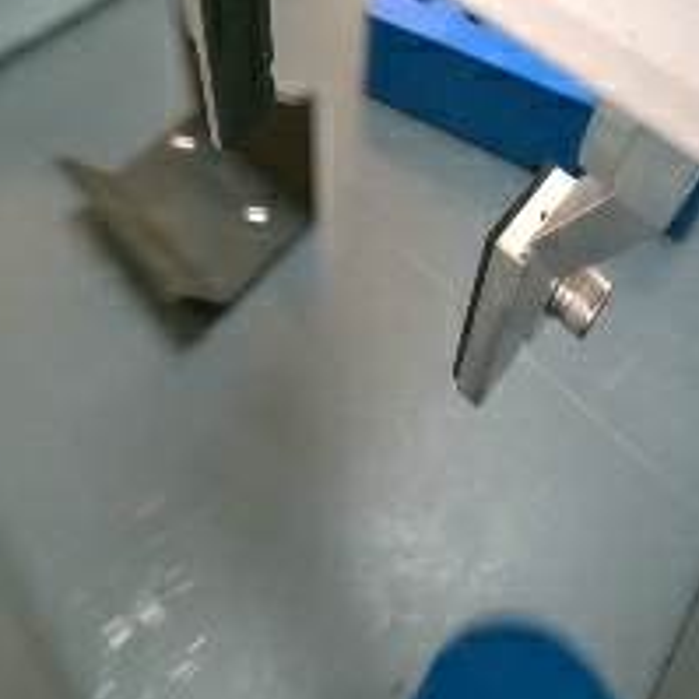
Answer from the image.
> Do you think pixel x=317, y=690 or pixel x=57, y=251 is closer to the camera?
pixel x=317, y=690
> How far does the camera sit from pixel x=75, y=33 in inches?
17.2
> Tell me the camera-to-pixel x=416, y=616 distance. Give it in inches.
9.8
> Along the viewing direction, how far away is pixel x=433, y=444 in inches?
11.3
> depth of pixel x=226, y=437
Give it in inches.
11.2
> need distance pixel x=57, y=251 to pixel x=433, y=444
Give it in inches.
9.8
